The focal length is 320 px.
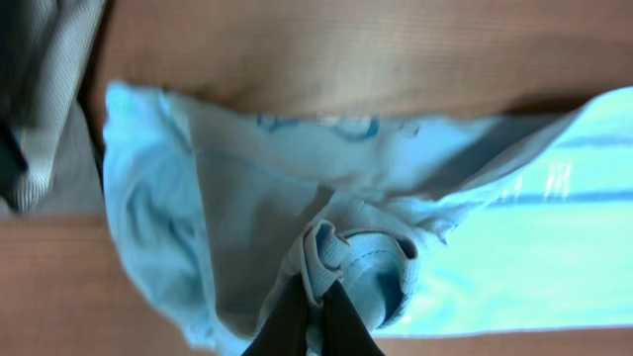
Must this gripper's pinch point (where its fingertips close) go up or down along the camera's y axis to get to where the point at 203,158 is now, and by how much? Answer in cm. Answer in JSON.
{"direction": "up", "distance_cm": 4.8}

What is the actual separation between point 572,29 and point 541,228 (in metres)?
0.172

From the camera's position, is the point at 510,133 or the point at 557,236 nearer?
the point at 510,133

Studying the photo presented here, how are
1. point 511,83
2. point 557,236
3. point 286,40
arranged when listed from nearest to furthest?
1. point 286,40
2. point 511,83
3. point 557,236

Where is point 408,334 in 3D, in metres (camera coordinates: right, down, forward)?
(0.093, 0.157, 0.321)

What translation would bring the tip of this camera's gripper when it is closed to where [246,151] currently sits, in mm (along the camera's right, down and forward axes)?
(-53, -54, 151)

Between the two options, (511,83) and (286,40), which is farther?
(511,83)

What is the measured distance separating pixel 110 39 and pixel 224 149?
116 mm

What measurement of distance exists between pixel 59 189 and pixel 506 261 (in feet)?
1.240

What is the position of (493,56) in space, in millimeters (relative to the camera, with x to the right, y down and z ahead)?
(144, -99, 260)

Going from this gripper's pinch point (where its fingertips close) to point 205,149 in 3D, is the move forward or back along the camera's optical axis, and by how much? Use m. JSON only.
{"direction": "forward", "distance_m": 0.143}

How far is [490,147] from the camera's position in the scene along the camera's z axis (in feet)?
0.899

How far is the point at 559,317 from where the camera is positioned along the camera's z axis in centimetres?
32.6

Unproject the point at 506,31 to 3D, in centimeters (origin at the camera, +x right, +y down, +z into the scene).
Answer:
(15.3, -11.9, 25.6)

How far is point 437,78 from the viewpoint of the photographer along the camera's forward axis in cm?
26.1

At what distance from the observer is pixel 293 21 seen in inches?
9.52

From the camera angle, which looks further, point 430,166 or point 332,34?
point 430,166

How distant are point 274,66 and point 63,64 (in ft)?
0.450

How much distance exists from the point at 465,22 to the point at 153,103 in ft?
0.820

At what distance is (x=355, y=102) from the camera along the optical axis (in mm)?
260

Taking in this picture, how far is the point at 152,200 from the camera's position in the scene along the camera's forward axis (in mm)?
253

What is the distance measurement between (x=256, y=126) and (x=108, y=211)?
0.132 metres

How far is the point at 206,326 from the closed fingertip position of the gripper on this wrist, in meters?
0.229

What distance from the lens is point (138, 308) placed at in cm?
29.0

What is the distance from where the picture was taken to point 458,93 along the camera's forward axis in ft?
0.870

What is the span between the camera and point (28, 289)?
27.6 centimetres

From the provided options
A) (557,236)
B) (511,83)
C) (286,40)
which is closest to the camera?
(286,40)
